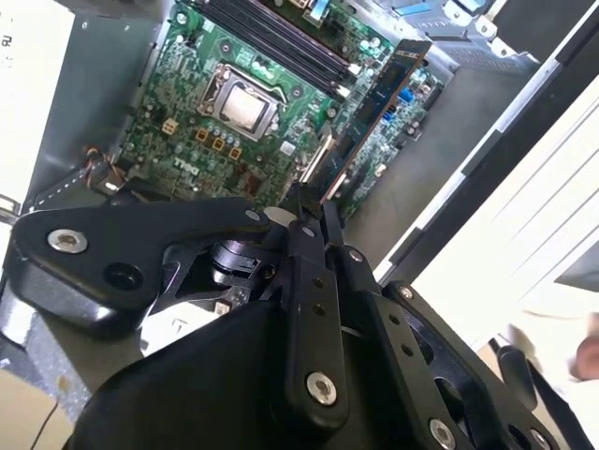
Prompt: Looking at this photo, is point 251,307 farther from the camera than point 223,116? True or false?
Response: false

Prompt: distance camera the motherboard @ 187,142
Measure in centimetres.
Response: 37.3 centimetres

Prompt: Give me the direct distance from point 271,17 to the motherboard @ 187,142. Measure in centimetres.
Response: 14.2 centimetres

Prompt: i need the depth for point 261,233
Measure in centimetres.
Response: 11.0 centimetres

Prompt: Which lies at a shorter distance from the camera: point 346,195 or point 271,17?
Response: point 271,17

